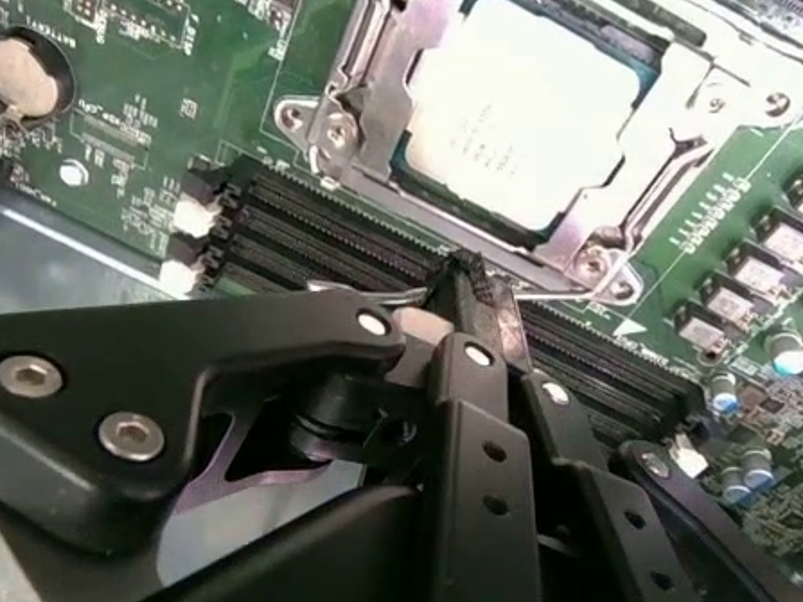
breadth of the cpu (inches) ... 1.9
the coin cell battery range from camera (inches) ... 7.0
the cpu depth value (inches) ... 6.1
